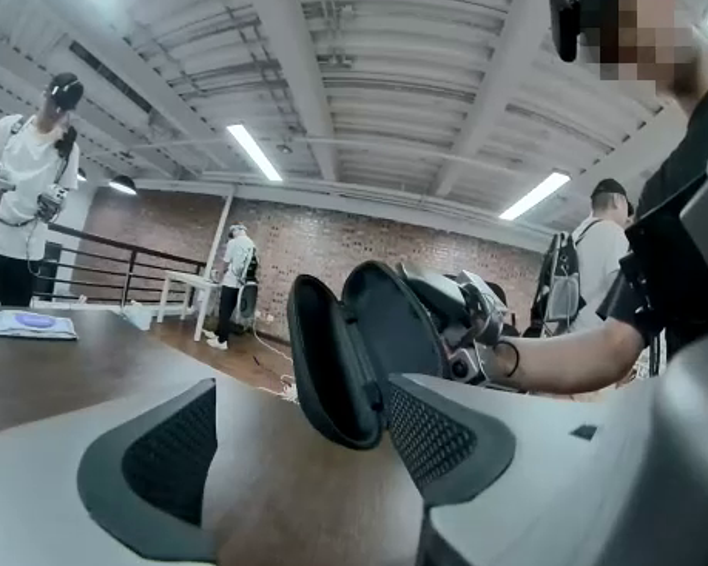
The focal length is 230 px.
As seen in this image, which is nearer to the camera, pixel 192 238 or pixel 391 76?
pixel 391 76

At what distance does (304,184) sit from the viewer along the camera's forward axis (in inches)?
142.82

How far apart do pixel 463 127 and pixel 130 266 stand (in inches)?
170.49

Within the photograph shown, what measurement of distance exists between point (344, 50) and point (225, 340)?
11.461ft

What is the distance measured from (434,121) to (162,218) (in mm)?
5389

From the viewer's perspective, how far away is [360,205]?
3898 millimetres

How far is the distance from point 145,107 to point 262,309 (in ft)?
11.788

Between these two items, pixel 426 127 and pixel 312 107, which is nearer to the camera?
pixel 312 107

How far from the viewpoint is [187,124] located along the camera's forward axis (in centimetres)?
220.8

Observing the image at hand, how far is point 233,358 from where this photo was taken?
2477mm

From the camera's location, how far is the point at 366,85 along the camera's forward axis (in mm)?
1882

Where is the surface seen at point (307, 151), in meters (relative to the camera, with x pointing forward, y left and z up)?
(3.214, 0.655, 2.036)

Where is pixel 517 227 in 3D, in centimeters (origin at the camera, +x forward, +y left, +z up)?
(364.7, -280.8, 86.4)

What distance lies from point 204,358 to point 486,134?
367.7 cm

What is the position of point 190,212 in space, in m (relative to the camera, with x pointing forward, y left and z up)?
(3.912, 3.358, 1.457)

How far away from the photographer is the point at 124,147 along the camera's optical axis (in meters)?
2.492

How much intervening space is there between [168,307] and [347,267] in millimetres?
2948

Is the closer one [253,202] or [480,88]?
[480,88]

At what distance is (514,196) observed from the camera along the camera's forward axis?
3303 millimetres

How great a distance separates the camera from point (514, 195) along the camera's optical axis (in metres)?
3.266

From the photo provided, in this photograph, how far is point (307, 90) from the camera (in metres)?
1.614
